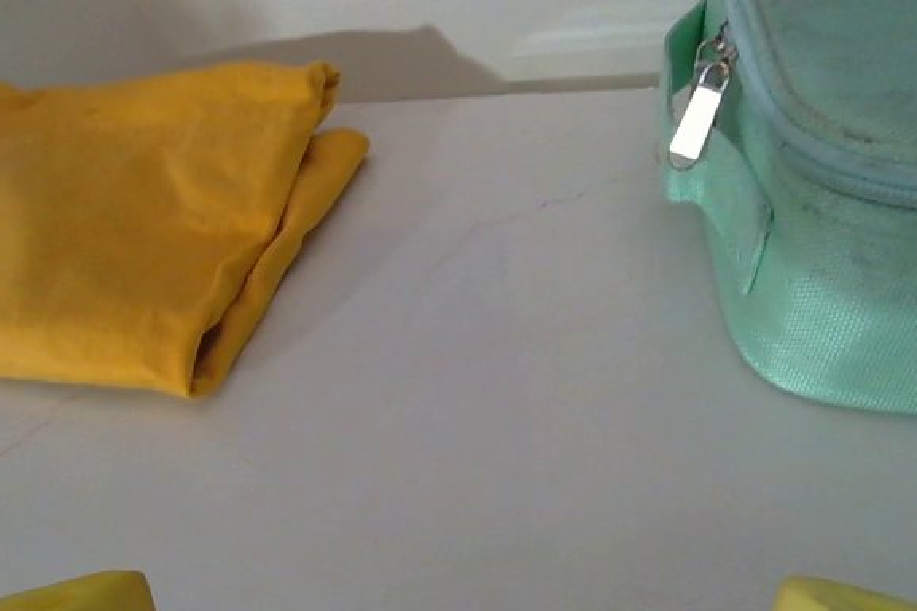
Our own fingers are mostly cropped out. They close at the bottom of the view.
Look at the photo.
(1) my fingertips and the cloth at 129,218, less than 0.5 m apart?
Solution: yes
